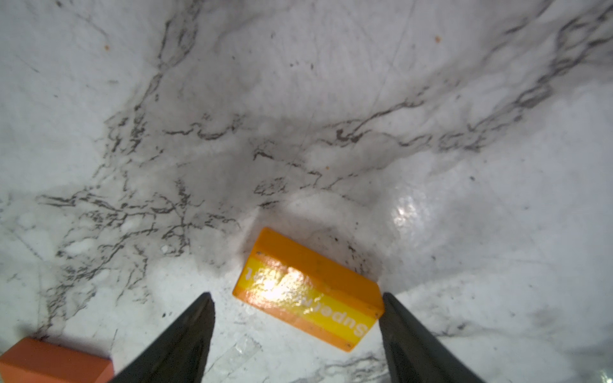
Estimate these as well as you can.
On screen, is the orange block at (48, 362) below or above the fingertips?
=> below
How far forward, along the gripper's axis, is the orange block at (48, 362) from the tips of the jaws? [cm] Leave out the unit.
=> 1.0
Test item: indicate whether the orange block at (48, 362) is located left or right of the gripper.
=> left
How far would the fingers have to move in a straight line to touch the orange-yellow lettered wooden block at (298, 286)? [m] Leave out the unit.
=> 0.015
